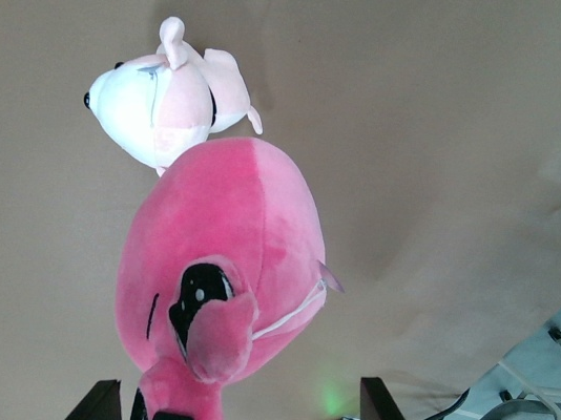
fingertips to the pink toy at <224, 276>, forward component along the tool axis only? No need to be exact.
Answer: 0.01 m
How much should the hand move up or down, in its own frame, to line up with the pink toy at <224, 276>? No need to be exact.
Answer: Up: 0.04 m
